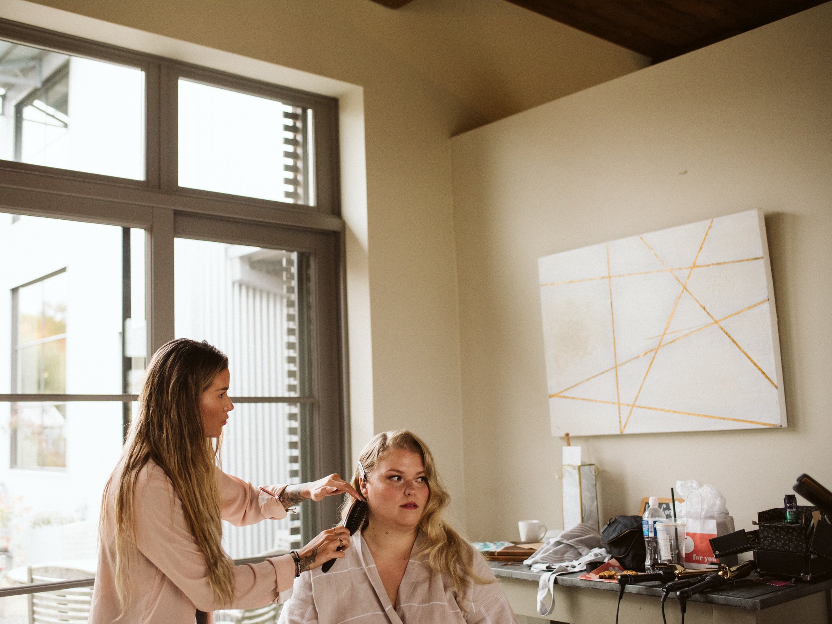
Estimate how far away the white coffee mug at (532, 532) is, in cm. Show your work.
Opposite edges: (519, 531), (547, 531)
True span across the view ≈ 11.6 cm
Span in the image = 547 − 519 = 28 px
Focal length ≈ 820 px
Distance = focal length × true span / span in the image = 820 × 11.6 / 28 = 339.7 cm
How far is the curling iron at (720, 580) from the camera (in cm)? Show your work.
Opposite edges: (677, 596), (756, 563)
True span across the view ≈ 25.7 cm
Span in the image = √((756 − 677)² + (596 − 563)²) = 86 px
Distance = focal length × true span / span in the image = 820 × 25.7 / 86 = 245.0 cm
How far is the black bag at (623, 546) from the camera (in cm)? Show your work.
Opposite edges: (624, 515), (624, 569)
True span across the view ≈ 18.4 cm
Span in the image = 569 − 515 = 54 px
Distance = focal length × true span / span in the image = 820 × 18.4 / 54 = 279.4 cm
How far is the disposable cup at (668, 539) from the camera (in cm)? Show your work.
Opposite edges: (670, 519), (670, 563)
True span across the view ≈ 14.8 cm
Span in the image = 563 − 519 = 44 px
Distance = focal length × true span / span in the image = 820 × 14.8 / 44 = 275.8 cm
